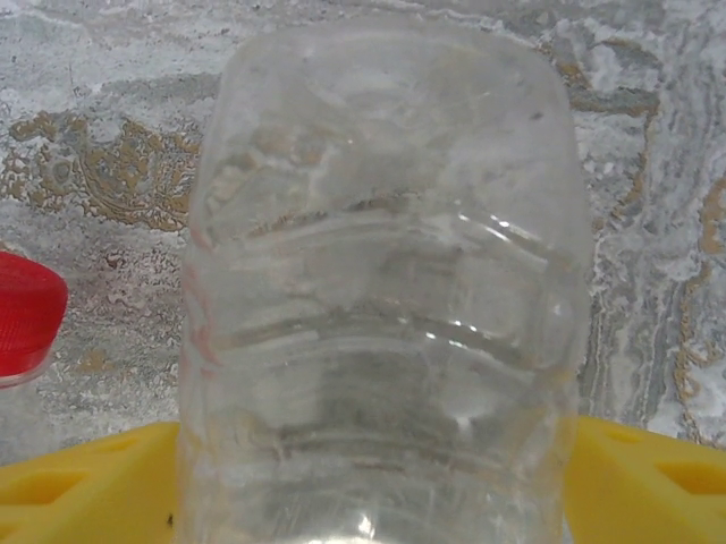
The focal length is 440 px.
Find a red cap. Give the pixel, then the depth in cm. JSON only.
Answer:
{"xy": [23, 312], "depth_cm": 8.6}

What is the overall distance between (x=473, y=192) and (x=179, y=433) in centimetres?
8.7

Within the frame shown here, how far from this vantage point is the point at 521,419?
0.09 m

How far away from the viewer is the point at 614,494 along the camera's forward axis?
0.07 meters

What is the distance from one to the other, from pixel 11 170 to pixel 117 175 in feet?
0.10

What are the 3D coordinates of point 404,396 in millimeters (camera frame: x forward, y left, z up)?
(93, -8, -26)

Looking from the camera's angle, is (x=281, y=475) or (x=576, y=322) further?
(x=576, y=322)

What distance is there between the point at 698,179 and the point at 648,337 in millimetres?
39

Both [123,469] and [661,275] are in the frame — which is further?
[661,275]

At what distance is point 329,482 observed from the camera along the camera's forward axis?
85mm

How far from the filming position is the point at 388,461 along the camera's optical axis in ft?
0.28

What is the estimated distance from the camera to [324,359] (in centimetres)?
9.8

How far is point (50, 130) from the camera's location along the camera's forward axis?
0.394 feet

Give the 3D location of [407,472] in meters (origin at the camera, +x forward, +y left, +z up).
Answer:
(0.086, -0.008, -0.039)

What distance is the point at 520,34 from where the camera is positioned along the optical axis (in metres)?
0.11

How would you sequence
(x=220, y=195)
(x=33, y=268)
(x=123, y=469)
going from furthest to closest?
(x=220, y=195) > (x=33, y=268) > (x=123, y=469)

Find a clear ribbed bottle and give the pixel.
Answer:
(386,283)

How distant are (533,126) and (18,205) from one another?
0.457ft

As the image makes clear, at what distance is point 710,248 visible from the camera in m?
0.10
